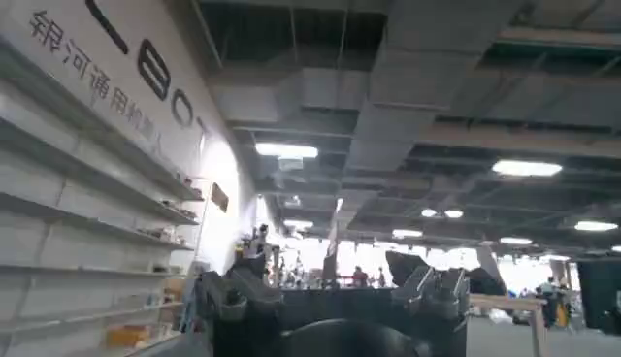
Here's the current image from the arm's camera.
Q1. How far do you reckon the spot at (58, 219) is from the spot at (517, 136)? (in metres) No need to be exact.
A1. 6.13 m.

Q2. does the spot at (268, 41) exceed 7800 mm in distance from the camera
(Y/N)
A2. N.

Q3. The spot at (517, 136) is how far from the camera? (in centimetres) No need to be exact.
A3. 535 cm.

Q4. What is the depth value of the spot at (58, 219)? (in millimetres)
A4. 2047 mm.

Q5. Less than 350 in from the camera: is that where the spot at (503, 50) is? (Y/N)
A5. Y.

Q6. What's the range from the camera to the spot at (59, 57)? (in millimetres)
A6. 2123 mm.

